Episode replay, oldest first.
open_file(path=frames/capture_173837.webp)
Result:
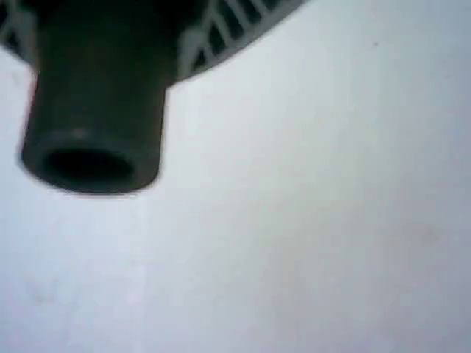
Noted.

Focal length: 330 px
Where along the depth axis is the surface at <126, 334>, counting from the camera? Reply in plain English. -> The camera is separated from the surface at <126, 334> by 26 centimetres.
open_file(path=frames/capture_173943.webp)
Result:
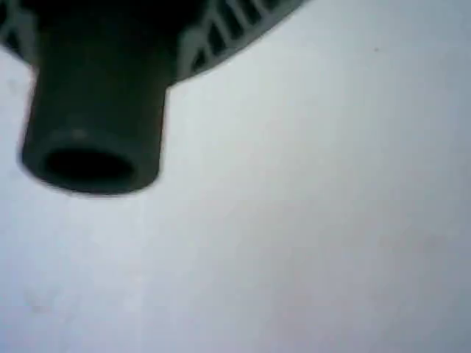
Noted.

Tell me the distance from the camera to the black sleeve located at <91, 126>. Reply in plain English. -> Measured from the camera, the black sleeve located at <91, 126> is 5 centimetres away.
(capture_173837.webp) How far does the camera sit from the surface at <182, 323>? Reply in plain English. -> The surface at <182, 323> sits 26 centimetres from the camera.
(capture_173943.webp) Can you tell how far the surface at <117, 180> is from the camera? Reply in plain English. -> The surface at <117, 180> lies at roughly 6 centimetres from the camera.
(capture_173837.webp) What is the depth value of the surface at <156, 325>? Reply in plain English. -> From the lens, the surface at <156, 325> is about 26 centimetres away.
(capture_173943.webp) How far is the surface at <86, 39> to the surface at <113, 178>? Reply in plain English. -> Taking depth into account, the surface at <86, 39> and the surface at <113, 178> are 2 centimetres apart.
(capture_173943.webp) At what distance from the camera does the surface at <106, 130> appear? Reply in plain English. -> Relative to the camera, the surface at <106, 130> sits at a depth of 5 centimetres.
